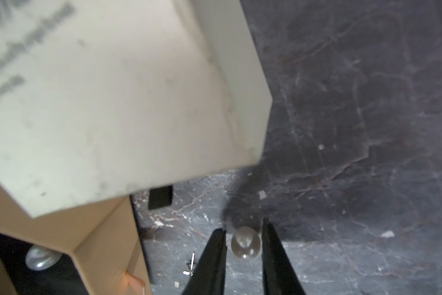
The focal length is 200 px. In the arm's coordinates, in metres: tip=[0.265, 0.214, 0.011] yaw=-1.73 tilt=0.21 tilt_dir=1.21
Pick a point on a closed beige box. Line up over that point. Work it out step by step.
Closed beige box: at (101, 82)
Going straight down, the gripper lands at: (244, 244)
Gap right in the picture ≈ -0.022 m
Gap up in the picture ≈ 0.078 m
Picture right, in the arm's axes = (cos(yaw), sin(yaw)) = (cos(-1.73), sin(-1.73)) = (-0.159, -0.987)
Picture up, in the arm's axes = (-sin(yaw), cos(yaw)) = (0.987, -0.159)
Move = gap right × picture right + gap up × picture up = -0.022 × (-0.159, -0.987) + 0.078 × (0.987, -0.159) = (0.080, 0.009) m
Target = tip + move = (0.265, 0.214) + (0.080, 0.009) = (0.345, 0.223) m
Length of the move = √(0.080² + 0.009²) = 0.081 m
Already lined up (within 0.02 m)? 0.081 ≥ 0.02, so no
